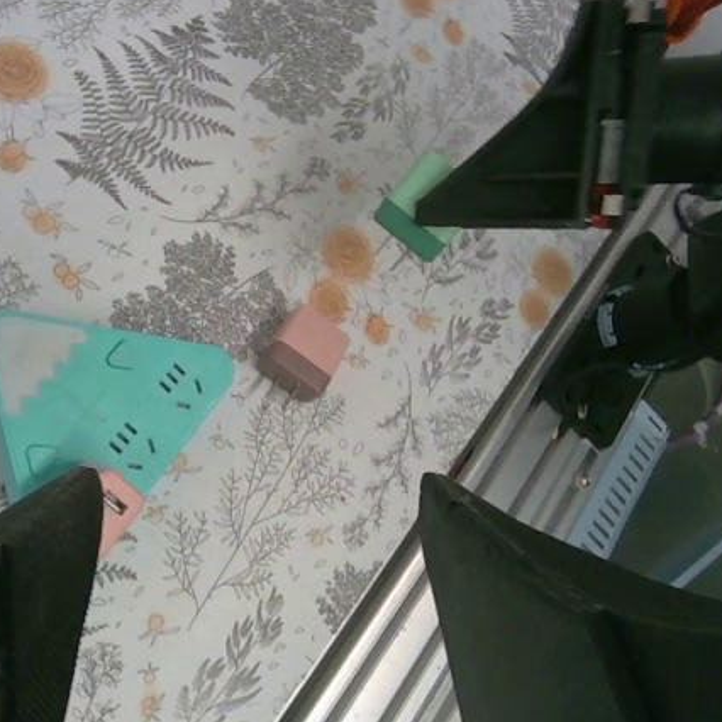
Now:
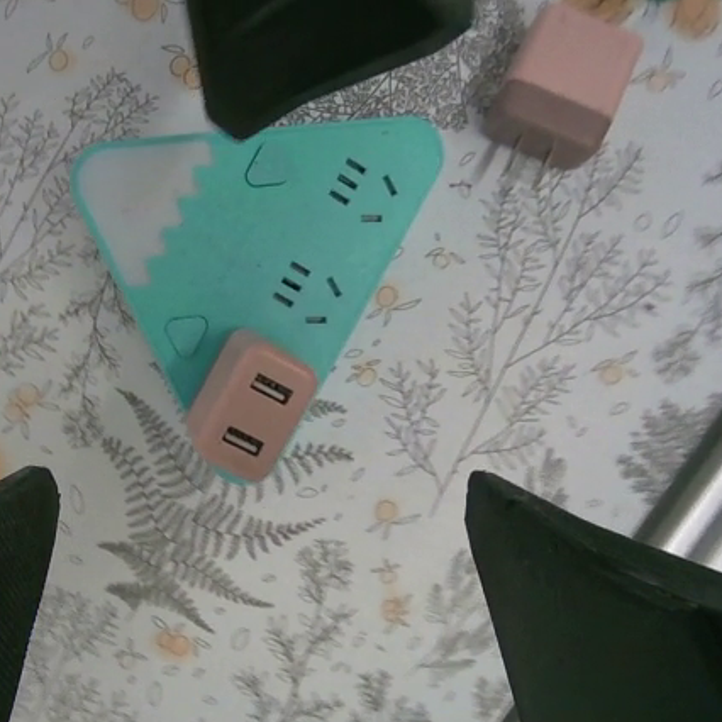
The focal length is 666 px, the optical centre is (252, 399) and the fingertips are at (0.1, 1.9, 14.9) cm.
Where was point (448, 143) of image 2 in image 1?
[236, 368]
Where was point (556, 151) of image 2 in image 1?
[298, 389]
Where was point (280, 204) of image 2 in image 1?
[126, 382]
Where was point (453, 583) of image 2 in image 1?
[198, 686]
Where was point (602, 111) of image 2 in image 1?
[327, 372]
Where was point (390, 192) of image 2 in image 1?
[198, 391]
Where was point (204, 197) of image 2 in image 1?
[74, 365]
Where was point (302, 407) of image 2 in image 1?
[129, 521]
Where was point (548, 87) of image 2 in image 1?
[298, 350]
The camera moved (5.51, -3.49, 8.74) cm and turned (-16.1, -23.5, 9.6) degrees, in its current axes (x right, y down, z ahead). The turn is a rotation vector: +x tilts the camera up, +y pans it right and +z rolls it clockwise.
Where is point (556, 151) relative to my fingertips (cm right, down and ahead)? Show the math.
Match in image 1: (298, 389)
Lens distortion: small, but there's too little parallax to triangulate reliably
Depth by eye: about 25.2 cm
Right of the camera: about 11.6 cm
Down from the camera: about -9.5 cm
Offset = (right, down, depth) - fingertips = (11.6, -9.5, 25.2) - (0.1, 1.9, 14.9) = (11.5, -11.4, 10.3) cm
Between the fingers? no
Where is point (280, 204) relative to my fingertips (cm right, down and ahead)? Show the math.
Match in image 1: (126, 382)
Lens distortion: small
Without the rotation = (126, 382) rotated by (16.1, 23.5, -9.6) degrees = (386, 185)
Parallax in x = 386 - 280 = 106 px
Pixels from centre = 386 - 252 = 134 px
Depth = (focal length * move right - pixels from centre * move ahead) / parallax = (666 * 5.51 - 134 * 8.74) / 106 = (3669.66 - 1171.16) / 106 = 2498.5 / 106 = 23.6 cm
Right of the camera = (x - centre x) * depth / focal length = (280 - 252) * 23.6 / 666 = 1.0 cm
Down from the camera = (y - centre y) * depth / focal length = (204 - 399) * 23.6 / 666 = -6.9 cm
Offset = (right, down, depth) - fingertips = (1.0, -6.9, 23.6) - (0.1, 1.9, 14.9) = (0.9, -8.8, 8.7) cm
Between the fingers? no
